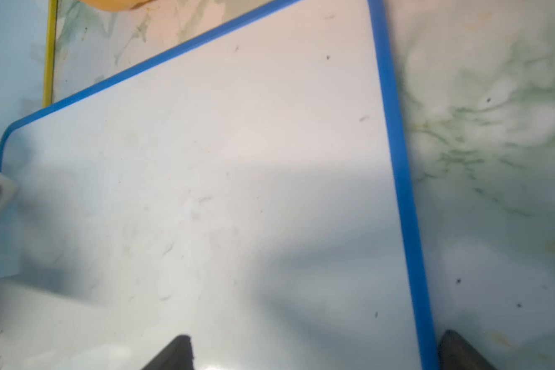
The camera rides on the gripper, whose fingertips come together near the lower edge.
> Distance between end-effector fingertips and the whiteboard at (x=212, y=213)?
About 8.0 centimeters
